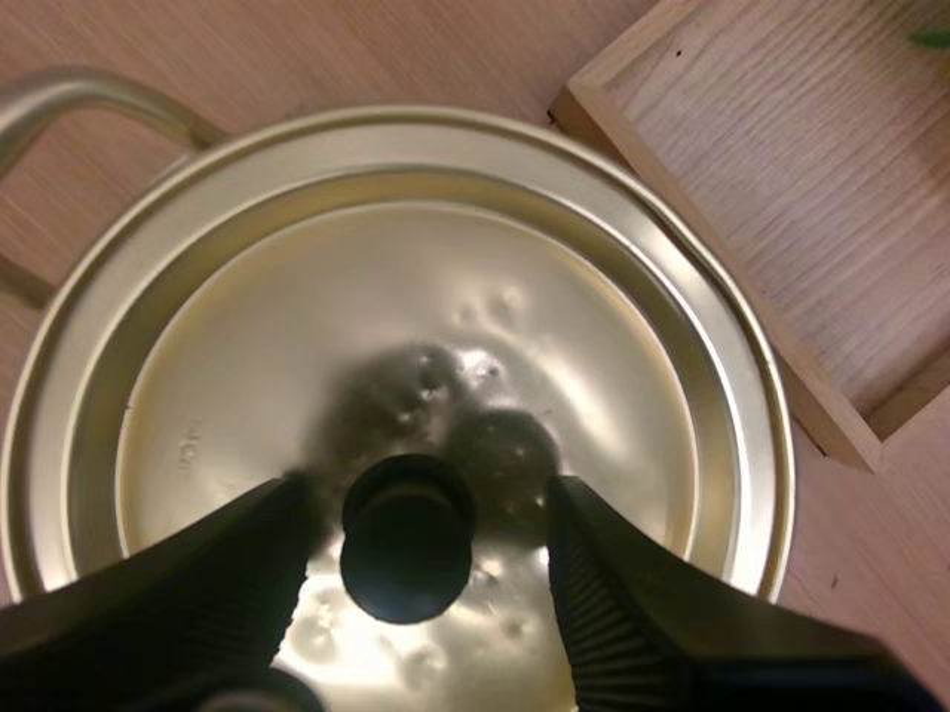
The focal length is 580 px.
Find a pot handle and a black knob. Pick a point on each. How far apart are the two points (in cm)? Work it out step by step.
Pot handle: pixel (74, 103), depth ≈ 10.2 cm
Black knob: pixel (408, 537), depth ≈ 10.7 cm
Gap in the image plane ≈ 9.9 cm
Depth gap = 10.7 - 10.2 = 0.5 cm
Straight-line distance = √(gap in the image plane² + depth gap²) = √(9.9² + 0.5²) = 9.9 cm
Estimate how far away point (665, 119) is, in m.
0.188
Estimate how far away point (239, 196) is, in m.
0.117
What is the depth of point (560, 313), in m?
0.127
